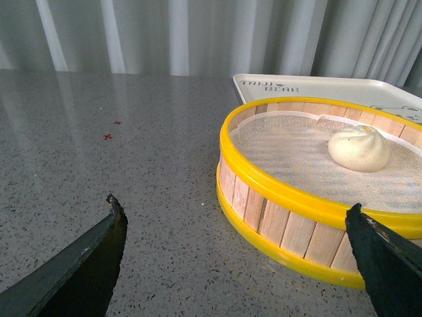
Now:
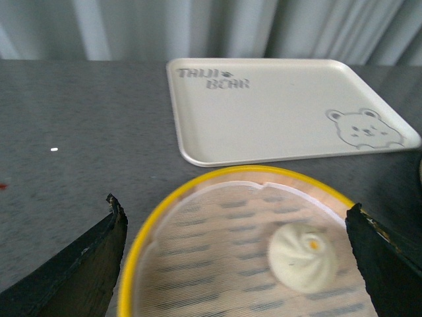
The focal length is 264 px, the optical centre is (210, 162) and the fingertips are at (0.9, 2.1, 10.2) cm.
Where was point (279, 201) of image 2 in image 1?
[333, 129]
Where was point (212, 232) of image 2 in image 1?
[280, 140]
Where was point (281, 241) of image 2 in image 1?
[339, 133]
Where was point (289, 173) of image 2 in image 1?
[340, 103]
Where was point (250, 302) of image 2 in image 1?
[316, 171]
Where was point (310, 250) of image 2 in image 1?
[364, 131]
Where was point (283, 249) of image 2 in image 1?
[340, 134]
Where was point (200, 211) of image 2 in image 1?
[269, 130]
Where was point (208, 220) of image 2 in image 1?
[276, 135]
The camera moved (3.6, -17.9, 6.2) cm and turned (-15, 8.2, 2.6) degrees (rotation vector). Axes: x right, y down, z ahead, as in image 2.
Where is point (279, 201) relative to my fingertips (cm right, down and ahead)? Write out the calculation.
In image 1: (333, 129)
Lens distortion: small
Without the rotation = (333, 129) rotated by (15, -8.2, -2.6) degrees = (293, 54)
Disparity in y = 54 − 201 = -147 px
Pixels from centre = 54 − 162 = -108 px
Depth = (focal length × move down − pixels from centre × move ahead) ÷ disparity = (264 × (-17.9) − (-108) × 6.2) ÷ (-147) = (-4725.6 − (-669.6)) ÷ (-147) = -4056 ÷ (-147) = 27.6 cm
Right of the camera = (x − centre x) × depth ÷ focal length = (279 − 210) × 27.6 ÷ 264 = 7.2 cm
Down from the camera = (y − centre y) × depth ÷ focal length = (201 − 162) × 27.6 ÷ 264 = 4.1 cm
Offset = (right, down, depth) − fingertips = (7.2, 4.1, 27.6) − (0.9, 2.1, 10.2) = (6.3, 2.0, 17.4) cm
If I closed now, would that point be between the fingertips? no
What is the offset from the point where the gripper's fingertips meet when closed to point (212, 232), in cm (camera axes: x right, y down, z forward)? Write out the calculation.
In image 1: (280, 140)
Lens distortion: small
Without the rotation = (280, 140) rotated by (15, -8.2, -2.6) degrees = (241, 66)
Disparity in y = 66 − 232 = -166 px
Pixels from centre = 66 − 162 = -96 px
Depth = (focal length × move down − pixels from centre × move ahead) ÷ disparity = (264 × (-17.9) − (-96) × 6.2) ÷ (-166) = (-4725.6 − (-595.2)) ÷ (-166) = -4130.4 ÷ (-166) = 24.9 cm
Right of the camera = (x − centre x) × depth ÷ focal length = (212 − 210) × 24.9 ÷ 264 = 0.2 cm
Down from the camera = (y − centre y) × depth ÷ focal length = (232 − 162) × 24.9 ÷ 264 = 6.6 cm
Offset = (right, down, depth) − fingertips = (0.2, 6.6, 24.9) − (0.9, 2.1, 10.2) = (-0.7, 4.5, 14.7) cm
If I closed now, would that point be between the fingertips? no
